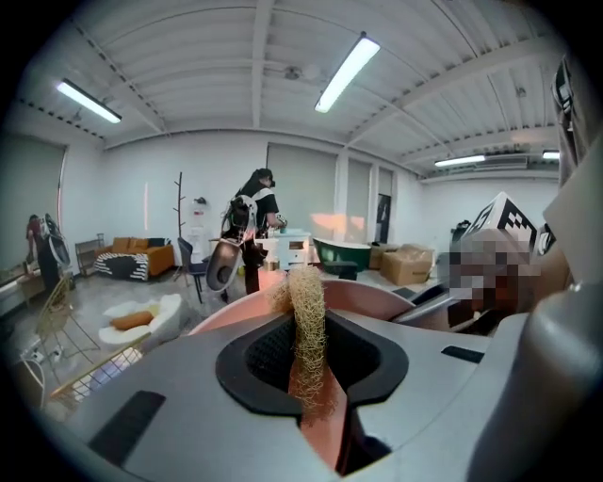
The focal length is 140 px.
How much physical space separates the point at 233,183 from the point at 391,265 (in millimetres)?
3363

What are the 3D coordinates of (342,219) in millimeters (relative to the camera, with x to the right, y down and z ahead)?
(819, -483, 3224)

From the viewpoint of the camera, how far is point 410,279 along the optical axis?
224.9 centimetres

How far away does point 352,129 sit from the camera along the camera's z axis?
2375mm

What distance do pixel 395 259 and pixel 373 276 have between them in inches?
22.47

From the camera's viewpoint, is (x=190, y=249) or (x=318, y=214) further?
(x=318, y=214)

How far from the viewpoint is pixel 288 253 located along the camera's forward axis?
95.78 inches

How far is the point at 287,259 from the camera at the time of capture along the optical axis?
2.45m

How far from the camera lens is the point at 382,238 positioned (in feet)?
12.77

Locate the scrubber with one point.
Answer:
(306, 320)

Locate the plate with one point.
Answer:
(377, 299)

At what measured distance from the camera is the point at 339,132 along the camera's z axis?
2.54m

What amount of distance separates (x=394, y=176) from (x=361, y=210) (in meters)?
1.63

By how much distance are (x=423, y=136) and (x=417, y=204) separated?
2508 millimetres

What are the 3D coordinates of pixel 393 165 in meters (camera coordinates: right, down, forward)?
(2.460, -2.158, 3.436)

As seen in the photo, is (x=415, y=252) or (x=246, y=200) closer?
(x=246, y=200)

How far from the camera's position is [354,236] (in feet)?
11.42

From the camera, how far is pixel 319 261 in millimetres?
3006

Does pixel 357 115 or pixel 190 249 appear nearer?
pixel 190 249
